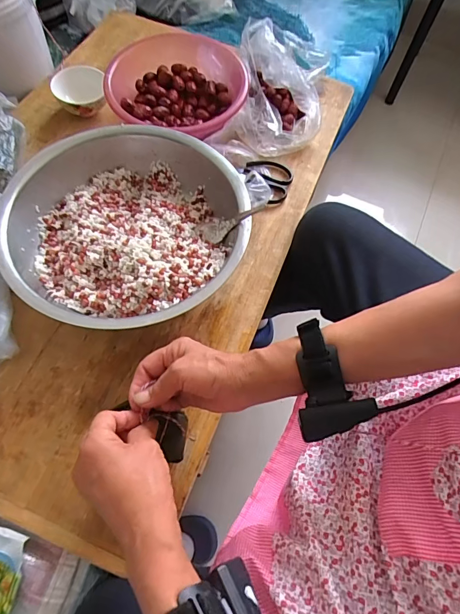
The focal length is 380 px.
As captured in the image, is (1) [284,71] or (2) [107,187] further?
(1) [284,71]

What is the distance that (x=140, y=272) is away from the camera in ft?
1.543

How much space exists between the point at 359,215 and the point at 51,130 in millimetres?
558

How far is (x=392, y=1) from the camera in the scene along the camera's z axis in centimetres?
93.5

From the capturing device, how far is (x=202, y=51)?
0.678 m

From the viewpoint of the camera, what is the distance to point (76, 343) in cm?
50.1

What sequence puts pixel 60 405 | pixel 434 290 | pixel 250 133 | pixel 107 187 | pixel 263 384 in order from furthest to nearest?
pixel 250 133 > pixel 107 187 > pixel 60 405 > pixel 263 384 > pixel 434 290

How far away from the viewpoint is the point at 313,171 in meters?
0.655

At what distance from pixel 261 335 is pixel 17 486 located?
0.619 m

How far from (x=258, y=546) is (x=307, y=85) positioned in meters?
0.677

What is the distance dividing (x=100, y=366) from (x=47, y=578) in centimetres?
22.4

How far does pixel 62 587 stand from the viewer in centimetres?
40.8

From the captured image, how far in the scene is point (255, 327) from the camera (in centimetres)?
52.8

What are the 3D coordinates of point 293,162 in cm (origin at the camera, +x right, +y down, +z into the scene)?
(11.1, -25.0, 66.1)

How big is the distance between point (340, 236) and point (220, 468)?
0.719m

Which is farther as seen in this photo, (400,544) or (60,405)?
(60,405)

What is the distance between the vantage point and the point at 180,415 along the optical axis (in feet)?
1.465

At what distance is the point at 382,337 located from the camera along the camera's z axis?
32.2 centimetres

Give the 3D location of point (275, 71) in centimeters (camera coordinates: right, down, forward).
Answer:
(8.1, -41.6, 66.9)

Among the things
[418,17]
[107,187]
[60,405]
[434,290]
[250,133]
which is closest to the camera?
[434,290]

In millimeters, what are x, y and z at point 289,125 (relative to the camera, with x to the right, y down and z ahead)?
(105, -321, 673)

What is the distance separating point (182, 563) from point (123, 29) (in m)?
0.924

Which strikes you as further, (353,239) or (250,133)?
(250,133)
